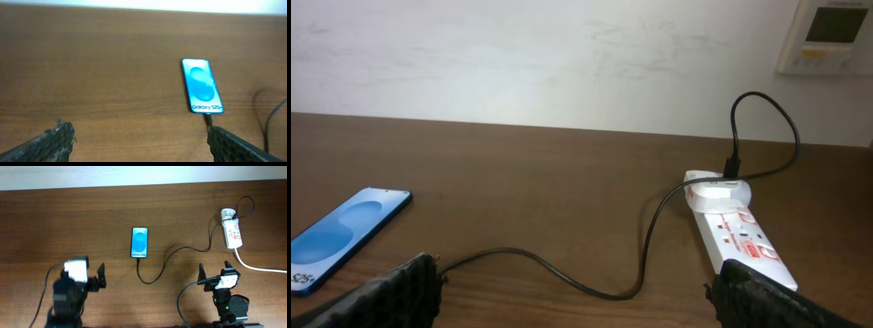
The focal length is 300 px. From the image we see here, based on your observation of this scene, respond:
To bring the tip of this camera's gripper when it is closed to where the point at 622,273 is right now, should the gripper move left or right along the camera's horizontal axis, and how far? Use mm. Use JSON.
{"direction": "right", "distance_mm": 44}

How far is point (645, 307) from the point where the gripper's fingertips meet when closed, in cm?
20.9

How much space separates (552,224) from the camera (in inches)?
14.34

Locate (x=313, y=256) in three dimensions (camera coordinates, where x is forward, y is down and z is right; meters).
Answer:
(0.294, 0.094, -0.268)

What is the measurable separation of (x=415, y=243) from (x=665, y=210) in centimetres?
30.8

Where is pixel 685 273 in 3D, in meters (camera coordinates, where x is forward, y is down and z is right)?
(0.305, 0.115, 0.111)

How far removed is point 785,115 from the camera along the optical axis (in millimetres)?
577

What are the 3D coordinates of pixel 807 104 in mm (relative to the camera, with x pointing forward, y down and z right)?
(576, -114, 450)

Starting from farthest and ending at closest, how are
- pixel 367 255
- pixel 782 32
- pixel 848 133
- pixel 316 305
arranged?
pixel 848 133
pixel 782 32
pixel 367 255
pixel 316 305

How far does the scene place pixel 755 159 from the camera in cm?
54.1

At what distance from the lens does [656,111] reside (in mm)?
601

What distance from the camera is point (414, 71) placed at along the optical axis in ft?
1.94

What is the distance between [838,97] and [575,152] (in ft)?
1.71

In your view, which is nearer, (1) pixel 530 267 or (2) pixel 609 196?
(1) pixel 530 267

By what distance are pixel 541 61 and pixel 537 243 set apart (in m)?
0.37

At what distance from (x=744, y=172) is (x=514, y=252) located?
0.40 metres

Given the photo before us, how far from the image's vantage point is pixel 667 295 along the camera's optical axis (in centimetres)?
28.2

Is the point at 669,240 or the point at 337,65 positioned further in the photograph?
the point at 337,65

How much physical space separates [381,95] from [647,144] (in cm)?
56.3

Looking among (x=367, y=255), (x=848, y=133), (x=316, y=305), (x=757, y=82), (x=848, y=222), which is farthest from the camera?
(x=848, y=133)

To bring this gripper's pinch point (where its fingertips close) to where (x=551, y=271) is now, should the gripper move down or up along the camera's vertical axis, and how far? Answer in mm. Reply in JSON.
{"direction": "down", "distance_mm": 75}

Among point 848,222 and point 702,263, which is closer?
point 702,263

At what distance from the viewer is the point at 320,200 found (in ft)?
1.27

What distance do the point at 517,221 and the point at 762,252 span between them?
10.73 inches

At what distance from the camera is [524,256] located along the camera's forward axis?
0.32m

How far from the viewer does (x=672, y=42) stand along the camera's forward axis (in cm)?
53.7

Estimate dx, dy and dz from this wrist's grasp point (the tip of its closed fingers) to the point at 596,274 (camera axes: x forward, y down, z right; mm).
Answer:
(205, 79, 17)
